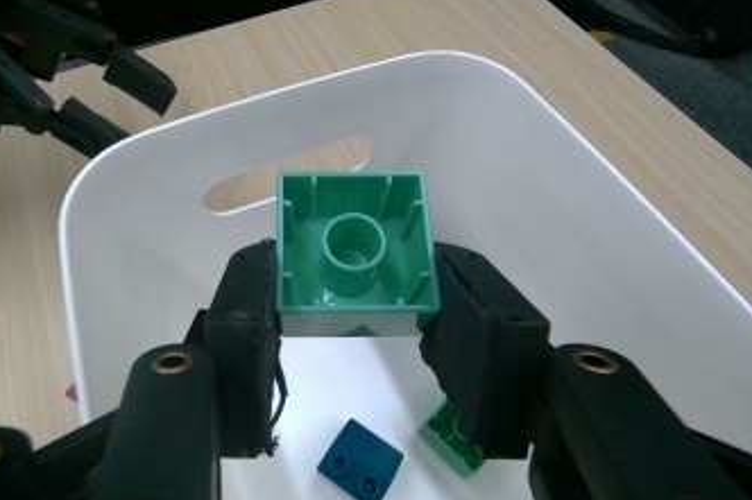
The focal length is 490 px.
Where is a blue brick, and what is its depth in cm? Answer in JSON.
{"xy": [359, 460], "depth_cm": 22.8}
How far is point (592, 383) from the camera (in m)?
0.065
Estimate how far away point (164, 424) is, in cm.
5.8
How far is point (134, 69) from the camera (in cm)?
27.4
